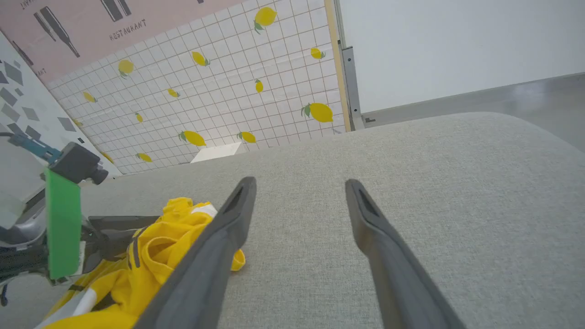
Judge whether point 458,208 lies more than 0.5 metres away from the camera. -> no
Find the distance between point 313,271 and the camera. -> Depth: 0.207 metres.
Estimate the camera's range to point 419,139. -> Roughly 0.328 metres.
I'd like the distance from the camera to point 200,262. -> Point 200,262 sits about 0.070 metres away.
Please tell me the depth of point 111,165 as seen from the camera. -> Maybe 1.224 metres.
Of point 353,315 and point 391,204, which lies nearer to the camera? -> Point 353,315 is closer to the camera.
